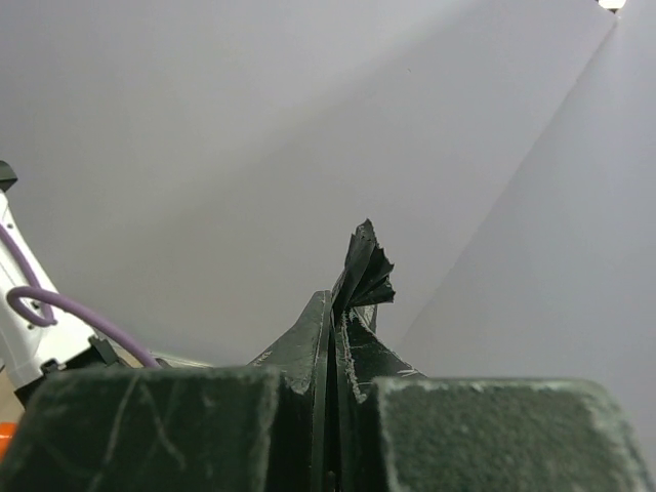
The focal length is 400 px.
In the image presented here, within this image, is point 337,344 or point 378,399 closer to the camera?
point 378,399

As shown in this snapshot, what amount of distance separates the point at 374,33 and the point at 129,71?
0.396 m

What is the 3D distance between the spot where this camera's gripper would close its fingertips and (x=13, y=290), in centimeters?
34.1

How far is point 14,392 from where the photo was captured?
35.9cm

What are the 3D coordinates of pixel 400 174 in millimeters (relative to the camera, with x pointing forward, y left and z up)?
(772, -123, 148)

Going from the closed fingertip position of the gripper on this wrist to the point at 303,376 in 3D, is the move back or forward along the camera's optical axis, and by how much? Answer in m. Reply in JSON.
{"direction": "back", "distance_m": 0.076}

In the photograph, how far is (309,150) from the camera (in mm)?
725

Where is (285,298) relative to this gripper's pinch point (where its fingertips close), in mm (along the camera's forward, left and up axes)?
(724, 108, -83)

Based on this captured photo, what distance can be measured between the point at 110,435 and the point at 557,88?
88.0cm

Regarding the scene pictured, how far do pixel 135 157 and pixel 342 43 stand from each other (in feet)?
1.310

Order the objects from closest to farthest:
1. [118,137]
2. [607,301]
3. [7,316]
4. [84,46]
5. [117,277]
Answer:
[7,316] → [607,301] → [84,46] → [118,137] → [117,277]

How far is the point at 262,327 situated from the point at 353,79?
1.793 feet

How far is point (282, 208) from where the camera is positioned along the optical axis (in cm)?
77.1

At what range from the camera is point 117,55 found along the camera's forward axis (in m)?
0.617

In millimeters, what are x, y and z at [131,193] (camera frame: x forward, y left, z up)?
(718, 367, 106)

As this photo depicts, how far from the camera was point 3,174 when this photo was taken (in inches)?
15.05

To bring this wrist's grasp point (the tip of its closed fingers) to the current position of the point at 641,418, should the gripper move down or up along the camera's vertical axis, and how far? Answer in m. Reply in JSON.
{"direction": "down", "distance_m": 0.175}

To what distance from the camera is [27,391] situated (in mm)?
353

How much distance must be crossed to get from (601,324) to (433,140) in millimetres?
411

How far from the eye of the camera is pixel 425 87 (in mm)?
702

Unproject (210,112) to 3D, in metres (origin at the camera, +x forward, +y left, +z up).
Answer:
(0.673, 0.211, 0.235)

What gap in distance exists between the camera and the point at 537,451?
0.030 m

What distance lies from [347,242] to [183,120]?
37.6 centimetres

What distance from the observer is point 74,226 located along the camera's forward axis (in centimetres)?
73.4

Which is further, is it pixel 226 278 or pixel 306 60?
pixel 226 278

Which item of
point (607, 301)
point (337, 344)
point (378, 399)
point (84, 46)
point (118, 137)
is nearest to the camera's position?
point (378, 399)

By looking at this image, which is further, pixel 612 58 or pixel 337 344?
pixel 612 58
